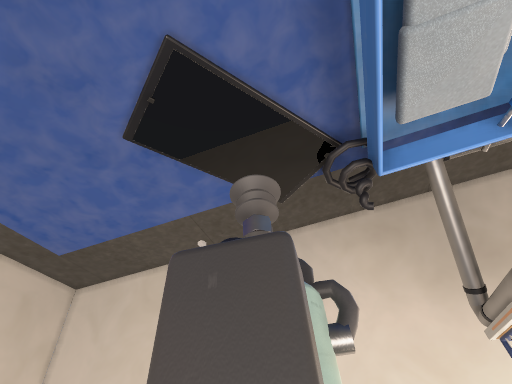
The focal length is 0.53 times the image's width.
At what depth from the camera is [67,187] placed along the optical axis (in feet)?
1.674

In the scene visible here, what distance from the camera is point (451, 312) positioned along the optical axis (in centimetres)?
137.5

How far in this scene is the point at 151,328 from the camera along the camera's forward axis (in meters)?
1.861

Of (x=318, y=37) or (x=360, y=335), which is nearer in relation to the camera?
(x=318, y=37)

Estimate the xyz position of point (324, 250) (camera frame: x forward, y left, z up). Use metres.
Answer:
(1.805, -0.445, -0.380)

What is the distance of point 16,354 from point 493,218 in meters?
3.028

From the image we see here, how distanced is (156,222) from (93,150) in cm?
20.8

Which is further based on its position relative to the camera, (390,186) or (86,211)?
(390,186)

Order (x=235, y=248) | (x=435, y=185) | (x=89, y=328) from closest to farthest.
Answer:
1. (x=235, y=248)
2. (x=435, y=185)
3. (x=89, y=328)

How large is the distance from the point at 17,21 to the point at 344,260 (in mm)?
1738

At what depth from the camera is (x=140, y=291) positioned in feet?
6.840

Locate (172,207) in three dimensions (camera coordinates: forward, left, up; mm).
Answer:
(578, 174, -32)

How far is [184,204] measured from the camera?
0.575 meters

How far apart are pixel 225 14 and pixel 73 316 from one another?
2.558m

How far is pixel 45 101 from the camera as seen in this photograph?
39.1 cm

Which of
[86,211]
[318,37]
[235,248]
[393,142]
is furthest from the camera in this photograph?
[86,211]

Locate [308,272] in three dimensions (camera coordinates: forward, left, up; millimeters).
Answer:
(98, -19, -28)

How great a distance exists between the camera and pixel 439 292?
144.5 cm

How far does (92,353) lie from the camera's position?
1.888 metres

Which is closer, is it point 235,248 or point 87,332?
point 235,248

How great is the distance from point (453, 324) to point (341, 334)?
5.504ft

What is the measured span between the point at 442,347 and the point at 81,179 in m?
1.618

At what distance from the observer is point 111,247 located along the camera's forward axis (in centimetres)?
193.2
